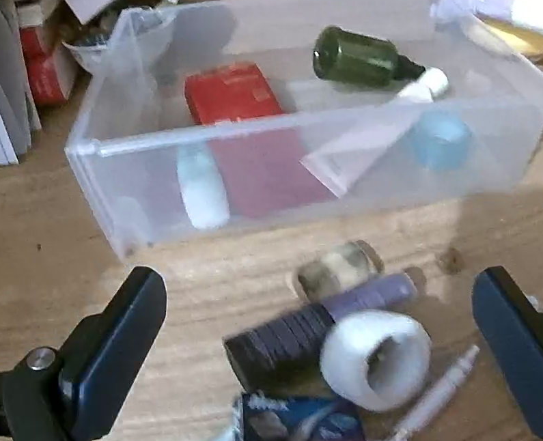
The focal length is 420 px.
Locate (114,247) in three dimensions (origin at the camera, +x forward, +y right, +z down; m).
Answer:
(0.217, -0.085, 0.016)

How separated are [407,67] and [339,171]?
6.04 inches

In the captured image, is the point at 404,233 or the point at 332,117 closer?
the point at 332,117

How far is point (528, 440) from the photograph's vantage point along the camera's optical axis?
14.2cm

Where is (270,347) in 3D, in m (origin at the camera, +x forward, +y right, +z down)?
(0.159, -0.001, 0.050)

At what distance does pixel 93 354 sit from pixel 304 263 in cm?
15.0

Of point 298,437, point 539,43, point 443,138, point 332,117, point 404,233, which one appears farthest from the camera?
point 539,43

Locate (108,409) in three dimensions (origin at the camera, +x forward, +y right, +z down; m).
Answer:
(0.077, -0.034, 0.040)

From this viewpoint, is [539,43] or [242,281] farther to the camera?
[539,43]

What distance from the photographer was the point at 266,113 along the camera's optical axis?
27.1cm

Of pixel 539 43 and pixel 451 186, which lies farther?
pixel 539 43

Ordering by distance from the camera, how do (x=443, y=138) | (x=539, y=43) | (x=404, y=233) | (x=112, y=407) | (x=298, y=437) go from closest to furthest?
(x=112, y=407)
(x=298, y=437)
(x=443, y=138)
(x=404, y=233)
(x=539, y=43)

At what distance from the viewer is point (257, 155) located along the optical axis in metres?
0.187

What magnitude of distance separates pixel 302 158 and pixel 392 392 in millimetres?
110

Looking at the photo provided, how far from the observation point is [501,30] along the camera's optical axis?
0.998 feet

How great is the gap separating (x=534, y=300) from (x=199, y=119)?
229mm

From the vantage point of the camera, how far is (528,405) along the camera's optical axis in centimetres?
6.8

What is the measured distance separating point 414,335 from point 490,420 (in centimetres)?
6.2

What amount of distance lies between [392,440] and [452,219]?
13.6 cm

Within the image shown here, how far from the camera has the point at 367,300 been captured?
0.585 ft

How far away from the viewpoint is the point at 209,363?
0.602 feet

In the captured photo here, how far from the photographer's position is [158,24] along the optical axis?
10.88 inches

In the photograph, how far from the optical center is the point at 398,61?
0.296m
